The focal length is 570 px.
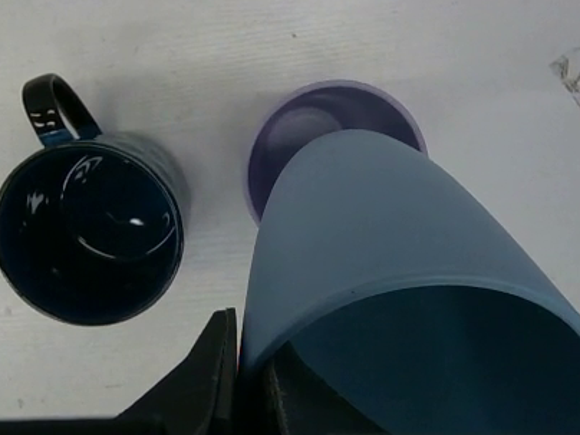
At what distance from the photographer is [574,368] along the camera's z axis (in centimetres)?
12.4

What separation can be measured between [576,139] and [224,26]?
0.230 meters

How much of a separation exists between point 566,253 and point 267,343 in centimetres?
34.1

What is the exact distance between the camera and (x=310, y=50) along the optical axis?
0.332m

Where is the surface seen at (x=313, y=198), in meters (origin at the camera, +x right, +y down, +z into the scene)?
(0.005, -0.004, 0.135)

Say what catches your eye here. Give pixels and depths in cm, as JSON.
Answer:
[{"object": "blue cup", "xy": [409, 274], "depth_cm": 9.8}]

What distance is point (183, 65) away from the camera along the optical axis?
0.326 meters

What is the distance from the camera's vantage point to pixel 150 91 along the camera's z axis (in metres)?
0.328

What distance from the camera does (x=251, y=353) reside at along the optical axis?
3.90 inches

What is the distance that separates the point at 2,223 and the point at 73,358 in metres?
0.147

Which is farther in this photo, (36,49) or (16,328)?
(16,328)

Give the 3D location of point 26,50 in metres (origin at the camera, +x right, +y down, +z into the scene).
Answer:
(-0.152, -0.096, 0.314)

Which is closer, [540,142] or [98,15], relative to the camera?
[98,15]

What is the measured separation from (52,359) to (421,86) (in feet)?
0.969

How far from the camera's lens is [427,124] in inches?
13.86

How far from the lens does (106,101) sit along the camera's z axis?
12.86 inches

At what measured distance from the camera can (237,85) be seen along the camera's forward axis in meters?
0.333

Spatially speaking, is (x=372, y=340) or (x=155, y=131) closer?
(x=372, y=340)
